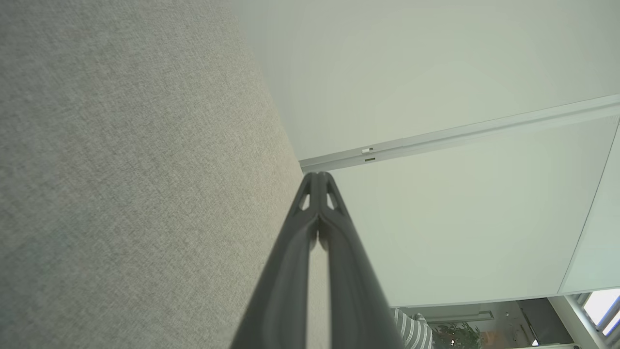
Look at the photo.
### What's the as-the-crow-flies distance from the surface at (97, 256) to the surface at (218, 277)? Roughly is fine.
About 4 inches apart.

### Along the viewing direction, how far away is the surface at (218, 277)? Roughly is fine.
The camera is 7 inches from the surface at (218, 277).

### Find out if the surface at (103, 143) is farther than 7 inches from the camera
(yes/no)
No.

